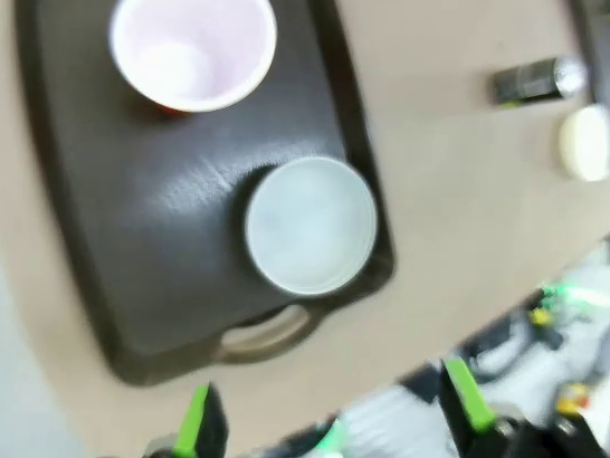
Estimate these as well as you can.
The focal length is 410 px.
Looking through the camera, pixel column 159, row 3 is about 22.4 cm away.
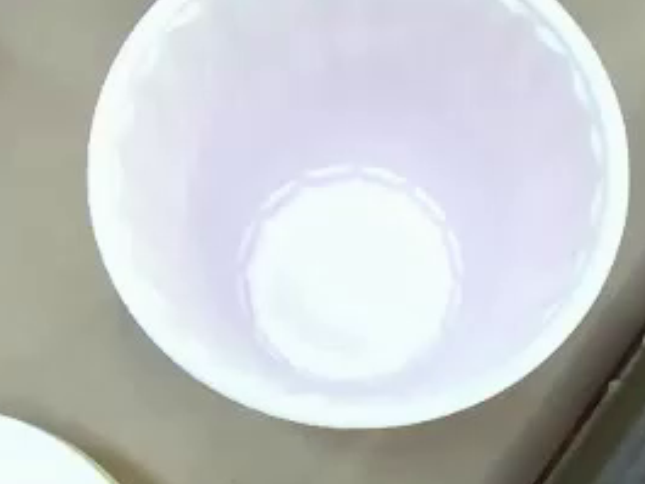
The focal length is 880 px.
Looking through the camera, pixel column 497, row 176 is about 20.9 cm away.
